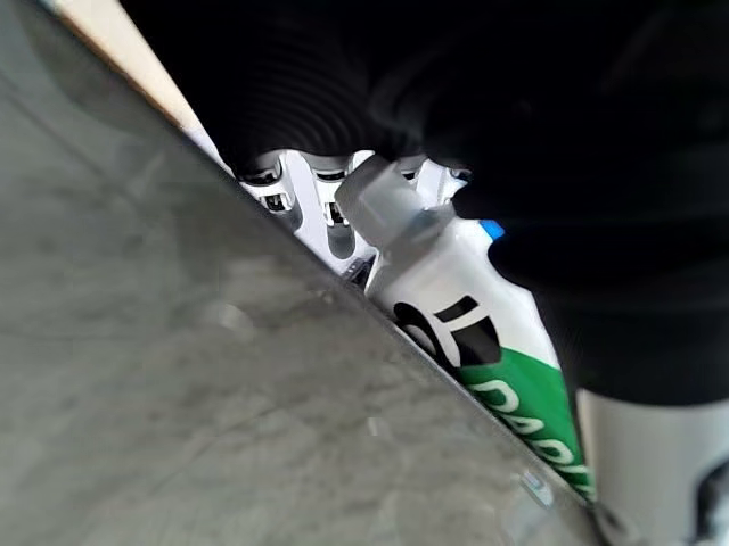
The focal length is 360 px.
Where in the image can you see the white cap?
[382, 204]

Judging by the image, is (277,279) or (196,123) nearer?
(277,279)

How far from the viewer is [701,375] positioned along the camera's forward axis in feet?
0.222

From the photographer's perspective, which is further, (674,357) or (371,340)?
(371,340)

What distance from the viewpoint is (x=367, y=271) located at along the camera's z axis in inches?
4.24

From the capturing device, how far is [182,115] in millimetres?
139

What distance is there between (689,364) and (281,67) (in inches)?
3.96

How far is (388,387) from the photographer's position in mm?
103

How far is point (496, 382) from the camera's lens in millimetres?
111

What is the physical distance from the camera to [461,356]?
0.376 feet

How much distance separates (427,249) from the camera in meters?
0.099

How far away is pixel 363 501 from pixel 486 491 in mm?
34

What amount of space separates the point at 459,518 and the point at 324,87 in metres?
0.107

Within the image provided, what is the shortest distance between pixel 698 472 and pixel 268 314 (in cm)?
10.7

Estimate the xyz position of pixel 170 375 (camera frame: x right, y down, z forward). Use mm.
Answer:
(-46, 18, 80)

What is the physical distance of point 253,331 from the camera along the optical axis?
8.9cm

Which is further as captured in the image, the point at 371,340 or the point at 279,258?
the point at 371,340

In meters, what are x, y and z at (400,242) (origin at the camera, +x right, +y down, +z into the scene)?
(0.008, -0.015, 0.100)
